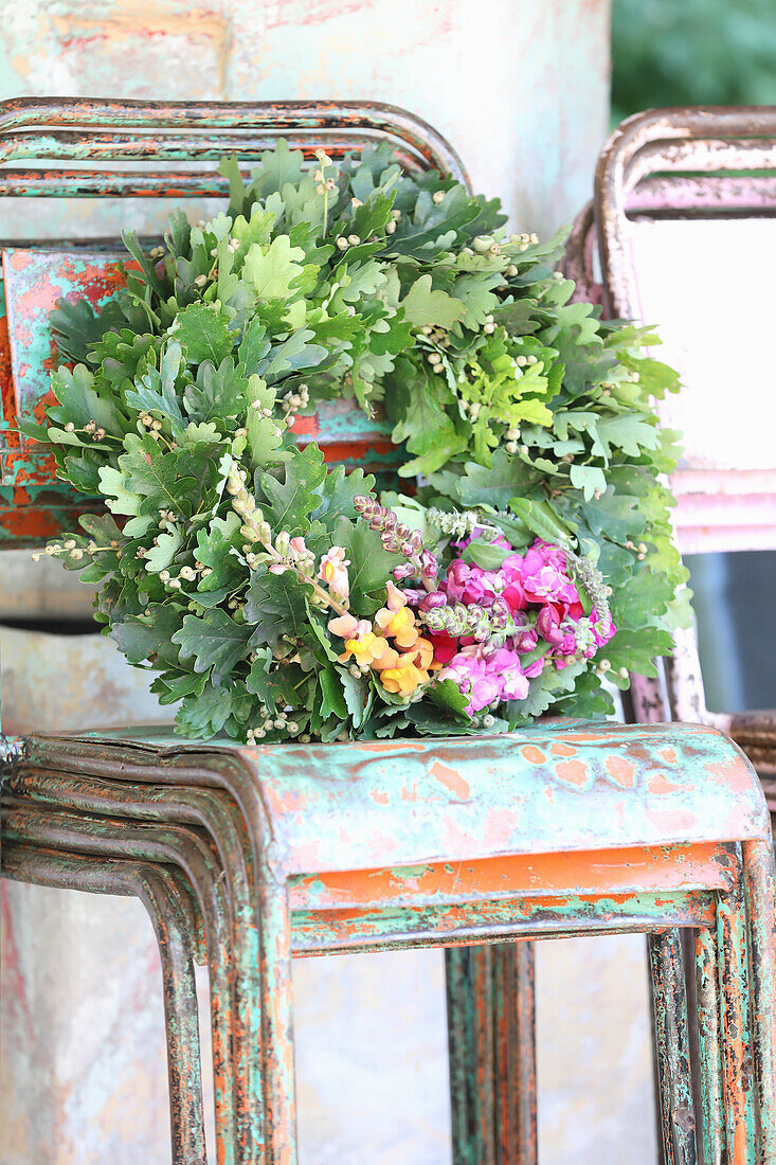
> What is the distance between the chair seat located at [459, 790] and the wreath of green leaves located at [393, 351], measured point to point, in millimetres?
385 millimetres
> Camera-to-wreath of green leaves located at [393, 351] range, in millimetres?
1291 millimetres
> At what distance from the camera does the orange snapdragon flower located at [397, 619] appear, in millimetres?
1155 millimetres
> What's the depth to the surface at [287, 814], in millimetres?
976 millimetres
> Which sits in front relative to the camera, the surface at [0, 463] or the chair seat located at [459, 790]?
the chair seat located at [459, 790]
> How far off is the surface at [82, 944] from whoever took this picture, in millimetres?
1551 millimetres
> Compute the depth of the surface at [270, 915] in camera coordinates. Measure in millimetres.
966 millimetres
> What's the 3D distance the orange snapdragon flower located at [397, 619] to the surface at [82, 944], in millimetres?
545 millimetres
